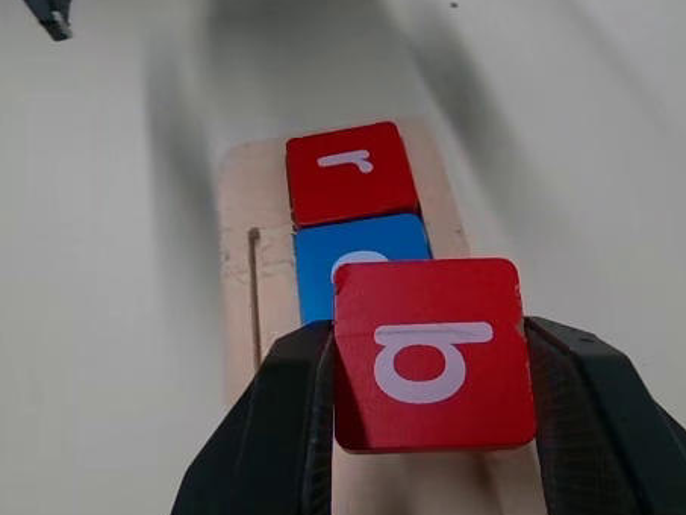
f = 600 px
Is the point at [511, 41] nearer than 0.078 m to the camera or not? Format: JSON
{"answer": false}

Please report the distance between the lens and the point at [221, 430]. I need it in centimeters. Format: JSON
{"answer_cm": 7.0}

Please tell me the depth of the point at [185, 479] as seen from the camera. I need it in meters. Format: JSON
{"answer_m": 0.065}

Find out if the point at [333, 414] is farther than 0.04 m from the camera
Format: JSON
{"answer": true}

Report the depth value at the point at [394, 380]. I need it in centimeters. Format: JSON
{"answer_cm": 9.1}

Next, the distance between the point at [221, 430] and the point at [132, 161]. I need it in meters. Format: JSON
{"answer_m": 0.129}

